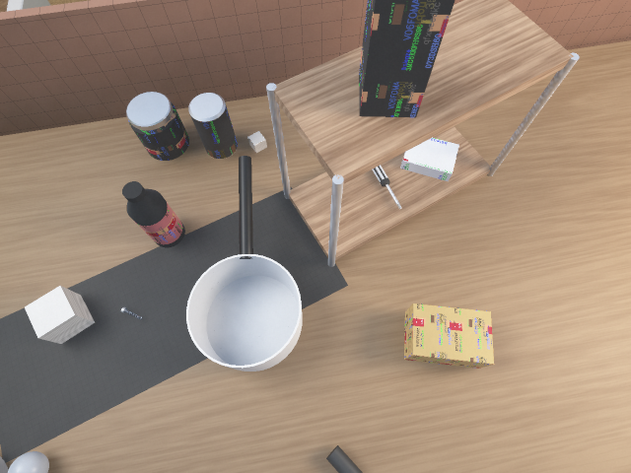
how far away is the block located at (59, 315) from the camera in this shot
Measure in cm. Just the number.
61.7
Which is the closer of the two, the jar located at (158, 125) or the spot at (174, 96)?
jar located at (158, 125)
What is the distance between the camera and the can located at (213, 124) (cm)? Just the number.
70.5
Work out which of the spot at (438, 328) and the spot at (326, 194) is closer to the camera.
spot at (438, 328)
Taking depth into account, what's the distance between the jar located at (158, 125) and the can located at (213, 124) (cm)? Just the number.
10.1
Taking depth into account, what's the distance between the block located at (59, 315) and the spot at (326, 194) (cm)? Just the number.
48.6
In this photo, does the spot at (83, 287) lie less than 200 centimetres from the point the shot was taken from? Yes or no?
Yes
